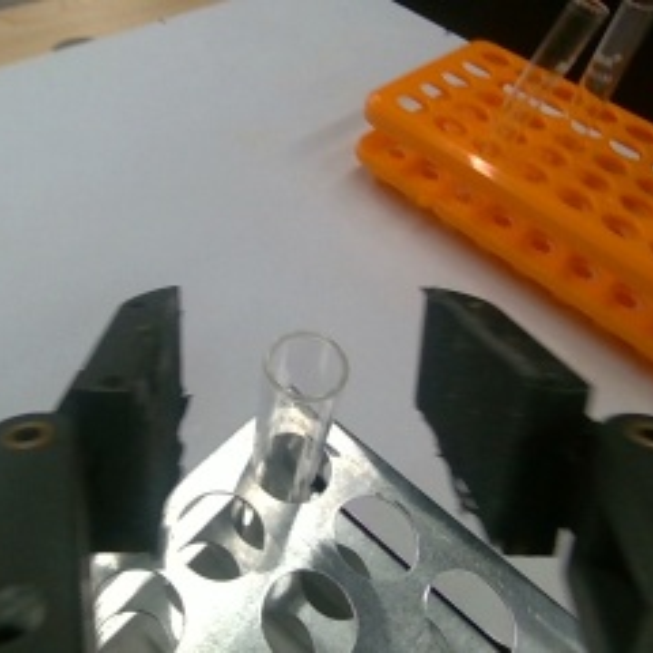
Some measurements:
Is it false that the orange rack near (567,202) sits right of the photo's centre?
no
To move the orange rack near (567,202) toward the middle of the image, do I slide it right or left?
left
